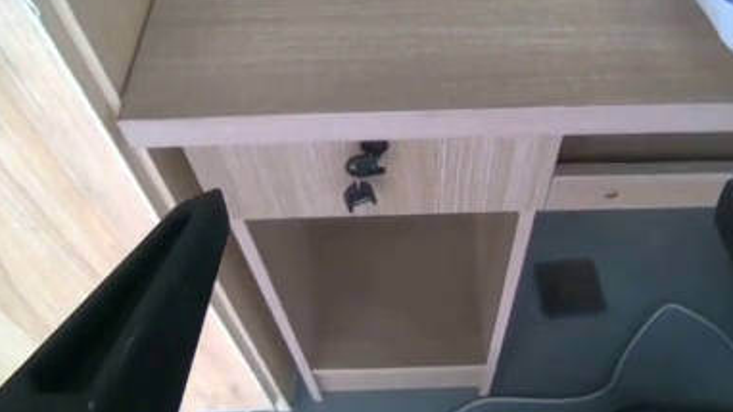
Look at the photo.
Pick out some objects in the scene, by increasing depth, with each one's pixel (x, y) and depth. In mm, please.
1. wooden cabinet: [457, 175]; 520 mm
2. wooden cabinet: [388, 301]; 1016 mm

